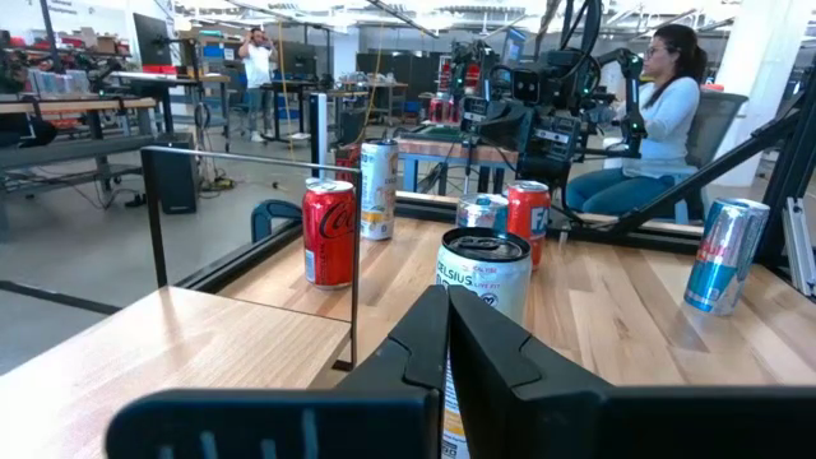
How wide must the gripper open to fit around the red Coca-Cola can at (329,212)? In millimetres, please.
Best guess: 58 mm.
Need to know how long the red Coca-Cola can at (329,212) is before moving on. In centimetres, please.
Best guess, 13 cm.
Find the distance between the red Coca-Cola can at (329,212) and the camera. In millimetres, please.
Close to 467 mm.
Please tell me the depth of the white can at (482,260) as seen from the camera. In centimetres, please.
Roughly 23 cm from the viewpoint.
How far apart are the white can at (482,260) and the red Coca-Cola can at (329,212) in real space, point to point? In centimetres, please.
Roughly 28 cm in a straight line.
